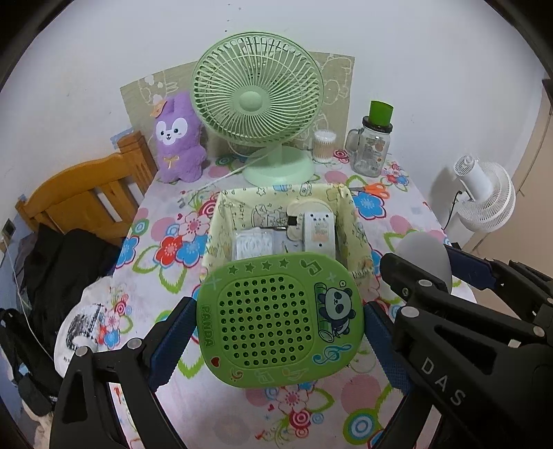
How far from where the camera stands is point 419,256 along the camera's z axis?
11.4cm

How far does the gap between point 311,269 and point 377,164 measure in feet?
1.43

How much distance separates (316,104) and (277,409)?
445 millimetres

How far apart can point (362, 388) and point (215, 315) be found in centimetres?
24.2

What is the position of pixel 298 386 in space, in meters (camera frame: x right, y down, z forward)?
(0.025, 0.188, 0.227)

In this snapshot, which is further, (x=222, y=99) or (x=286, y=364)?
(x=222, y=99)

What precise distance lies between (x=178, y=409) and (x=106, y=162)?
64.3cm

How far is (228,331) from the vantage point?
101 millimetres

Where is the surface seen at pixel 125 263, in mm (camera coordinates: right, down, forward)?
(-310, 45, 347)

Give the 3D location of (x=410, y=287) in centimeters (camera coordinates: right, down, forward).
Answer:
(6.5, 2.3, 8.8)

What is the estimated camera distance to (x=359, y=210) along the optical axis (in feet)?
1.34

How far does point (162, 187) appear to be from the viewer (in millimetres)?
485

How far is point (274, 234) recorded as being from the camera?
36.8 cm

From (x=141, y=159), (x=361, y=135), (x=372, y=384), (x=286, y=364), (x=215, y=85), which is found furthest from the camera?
(x=141, y=159)

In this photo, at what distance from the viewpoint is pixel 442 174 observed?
0.64 m

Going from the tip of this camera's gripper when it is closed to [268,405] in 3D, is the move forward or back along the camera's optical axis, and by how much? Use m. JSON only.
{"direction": "forward", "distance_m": 0.082}

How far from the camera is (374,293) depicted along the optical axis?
0.30 m

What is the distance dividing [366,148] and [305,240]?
294 mm

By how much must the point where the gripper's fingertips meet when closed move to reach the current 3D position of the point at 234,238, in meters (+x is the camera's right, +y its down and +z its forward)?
(-0.071, -0.038, 0.203)

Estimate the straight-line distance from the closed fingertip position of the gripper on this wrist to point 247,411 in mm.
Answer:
204

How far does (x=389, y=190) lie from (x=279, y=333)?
0.47m

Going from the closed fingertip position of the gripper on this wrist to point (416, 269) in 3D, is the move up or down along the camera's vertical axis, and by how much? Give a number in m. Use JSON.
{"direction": "up", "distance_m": 0.020}

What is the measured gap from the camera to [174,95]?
38.5 centimetres

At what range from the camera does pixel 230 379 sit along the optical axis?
9.1cm

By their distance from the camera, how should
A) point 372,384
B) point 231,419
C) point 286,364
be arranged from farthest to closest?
point 372,384 > point 231,419 > point 286,364

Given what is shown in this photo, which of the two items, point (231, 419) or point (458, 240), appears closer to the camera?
point (231, 419)

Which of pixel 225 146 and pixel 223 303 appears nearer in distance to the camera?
pixel 223 303
